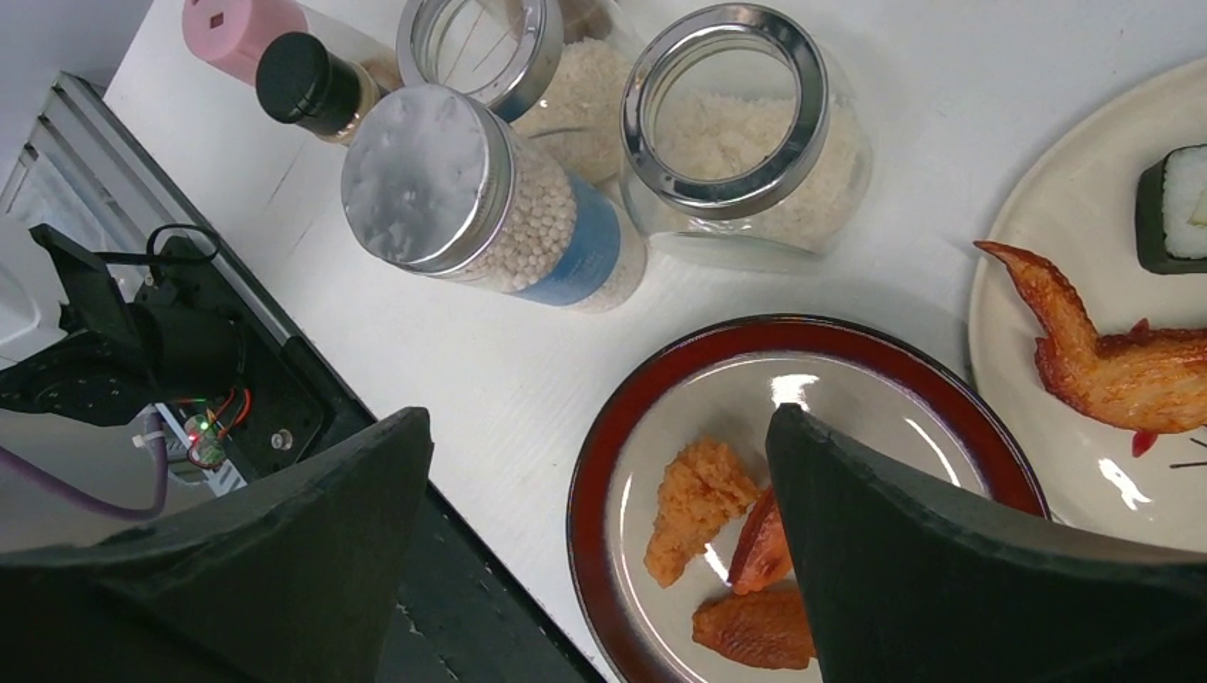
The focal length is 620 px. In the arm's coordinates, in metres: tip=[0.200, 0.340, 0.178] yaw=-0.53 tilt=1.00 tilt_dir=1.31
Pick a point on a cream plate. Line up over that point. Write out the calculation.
Cream plate: at (1120, 497)
Going straight down, the gripper lands at: (724, 403)
Gap right in the picture ≈ 0.154 m
Gap up in the picture ≈ -0.035 m
Picture right, in the arm's axes = (cos(yaw), sin(yaw)) = (cos(-0.53), sin(-0.53)) = (0.863, -0.506)
Picture up, in the arm's axes = (-sin(yaw), cos(yaw)) = (0.506, 0.863)
Move = gap right * picture right + gap up * picture up = 0.154 * (0.863, -0.506) + (-0.035) * (0.506, 0.863) = (0.115, -0.108) m
Goal = tip + move = (0.200, 0.340) + (0.115, -0.108) = (0.315, 0.232) m
Length of the move = sqrt(0.115^2 + (-0.108)^2) = 0.158 m
Already lined up (within 0.02 m)? 0.158 >= 0.02, so no
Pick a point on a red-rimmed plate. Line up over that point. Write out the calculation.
Red-rimmed plate: at (765, 362)
Going straight down, the gripper lands at: (724, 403)
Gap right in the picture ≈ 0.020 m
Gap up in the picture ≈ 0.020 m
Picture right, in the arm's axes = (cos(yaw), sin(yaw)) = (cos(-0.53), sin(-0.53)) = (0.863, -0.506)
Picture up, in the arm's axes = (-sin(yaw), cos(yaw)) = (0.506, 0.863)
Move = gap right * picture right + gap up * picture up = 0.020 * (0.863, -0.506) + 0.020 * (0.506, 0.863) = (0.027, 0.007) m
Goal = tip + move = (0.200, 0.340) + (0.027, 0.007) = (0.227, 0.347) m
Length of the move = sqrt(0.027^2 + 0.007^2) = 0.028 m
Already lined up (within 0.02 m)? 0.028 >= 0.02, so no
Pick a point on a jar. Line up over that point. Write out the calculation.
Jar: at (467, 209)
Going straight down, the gripper lands at: (724, 403)
Gap right in the picture ≈ -0.046 m
Gap up in the picture ≈ 0.060 m
Picture right, in the arm's axes = (cos(yaw), sin(yaw)) = (cos(-0.53), sin(-0.53)) = (0.863, -0.506)
Picture up, in the arm's axes = (-sin(yaw), cos(yaw)) = (0.506, 0.863)
Move = gap right * picture right + gap up * picture up = -0.046 * (0.863, -0.506) + 0.060 * (0.506, 0.863) = (-0.009, 0.075) m
Goal = tip + move = (0.200, 0.340) + (-0.009, 0.075) = (0.191, 0.415) m
Length of the move = sqrt((-0.009)^2 + 0.075^2) = 0.076 m
Already lined up (within 0.02 m)? 0.076 >= 0.02, so no
